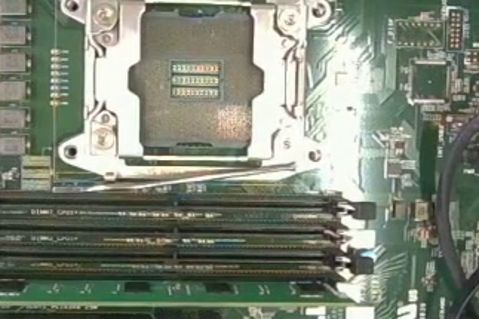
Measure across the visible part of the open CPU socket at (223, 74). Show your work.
Real size ≈ 8.4 cm
Endpoints: (84, 78), (304, 72)
Apparent size = √((304 − 84)² + (78 − 72)²) = 220 px
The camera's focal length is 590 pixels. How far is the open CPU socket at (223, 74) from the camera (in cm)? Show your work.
Depth = focal length × real size ÷ apparent size = 590 × 8.4 ÷ 220 = 22.5 cm
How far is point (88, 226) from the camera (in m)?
0.226
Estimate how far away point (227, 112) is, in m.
0.225
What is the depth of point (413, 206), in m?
0.231
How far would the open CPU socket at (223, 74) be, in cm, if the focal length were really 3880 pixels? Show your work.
Depth = focal length × real size ÷ apparent size = 3880 × 8.4 ÷ 220 = 148.1 cm
